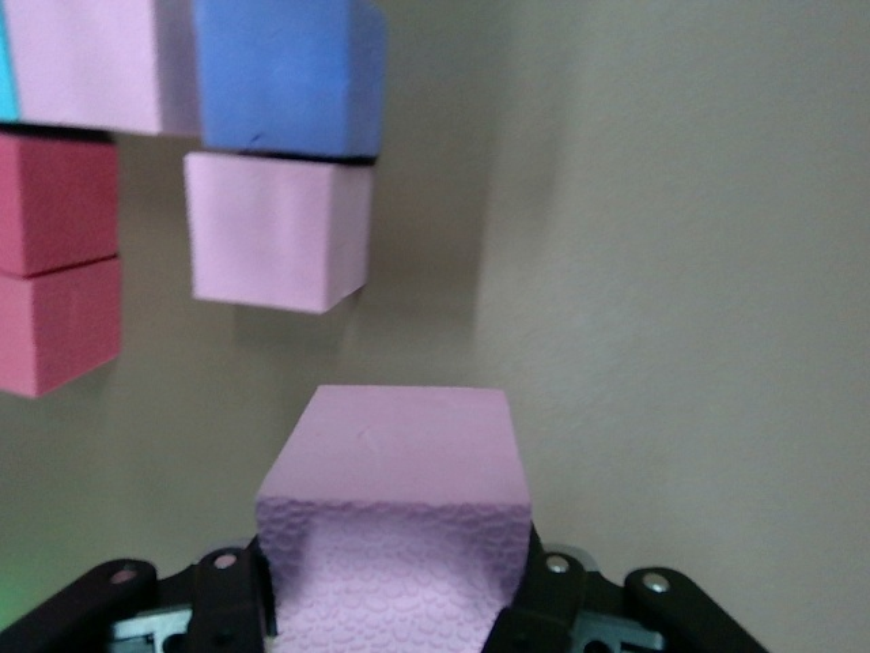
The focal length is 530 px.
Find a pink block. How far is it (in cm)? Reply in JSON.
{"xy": [394, 513], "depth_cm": 10.9}
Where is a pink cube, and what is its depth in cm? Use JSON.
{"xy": [59, 316], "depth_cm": 26.0}
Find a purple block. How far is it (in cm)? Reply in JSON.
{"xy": [101, 64], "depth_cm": 20.0}
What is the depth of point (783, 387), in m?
0.263
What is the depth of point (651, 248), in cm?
25.1
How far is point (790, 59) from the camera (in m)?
0.220
